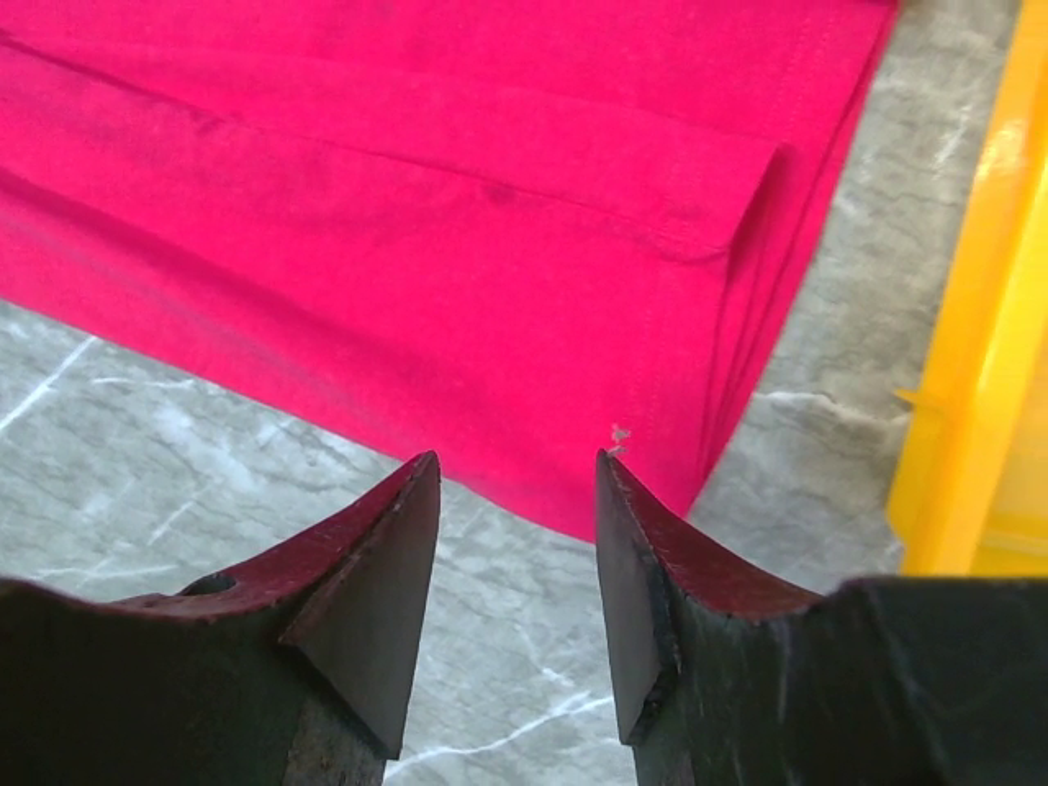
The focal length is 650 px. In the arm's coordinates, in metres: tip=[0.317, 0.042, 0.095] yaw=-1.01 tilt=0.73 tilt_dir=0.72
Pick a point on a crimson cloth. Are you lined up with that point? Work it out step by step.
Crimson cloth: at (503, 236)
Going straight down, the gripper lands at: (556, 407)
Offset right in the image ≈ -0.019 m
Offset up in the image ≈ 0.059 m
Image right, in the arm's axes = (cos(yaw), sin(yaw)) = (cos(-1.01), sin(-1.01)) = (0.532, -0.847)
Image up, in the arm's axes = (-sin(yaw), cos(yaw)) = (0.847, 0.532)
Move = offset right × image right + offset up × image up = -0.019 × (0.532, -0.847) + 0.059 × (0.847, 0.532) = (0.040, 0.047) m
New position = tip + move = (0.317, 0.042) + (0.040, 0.047) = (0.357, 0.089) m
Length of the move = √(0.040² + 0.047²) = 0.062 m
Lined up (within 0.02 m)? 0.062 ≥ 0.02, so no
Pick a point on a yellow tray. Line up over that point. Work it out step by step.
Yellow tray: at (970, 492)
Going straight down, the gripper lands at: (556, 407)
Offset right in the image ≈ 0.110 m
Offset up in the image ≈ -0.009 m
Image right, in the arm's axes = (cos(yaw), sin(yaw)) = (cos(-1.01), sin(-1.01)) = (0.532, -0.847)
Image up, in the arm's axes = (-sin(yaw), cos(yaw)) = (0.847, 0.532)
Move = offset right × image right + offset up × image up = 0.110 × (0.532, -0.847) + (-0.009) × (0.847, 0.532) = (0.051, -0.098) m
New position = tip + move = (0.317, 0.042) + (0.051, -0.098) = (0.368, -0.056) m
Length of the move = √(0.051² + (-0.098)²) = 0.110 m
Lined up to begin with (within 0.02 m)? 0.110 ≥ 0.02, so no
